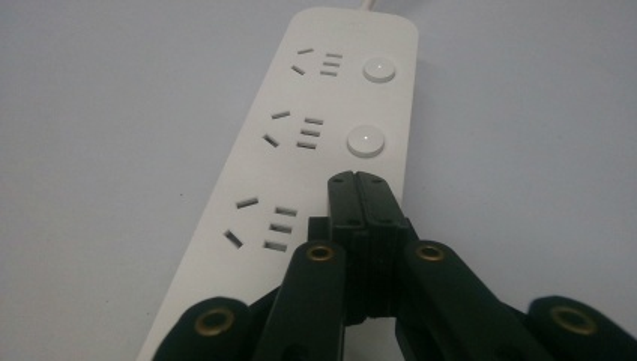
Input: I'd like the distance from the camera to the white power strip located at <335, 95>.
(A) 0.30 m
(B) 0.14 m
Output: (B)
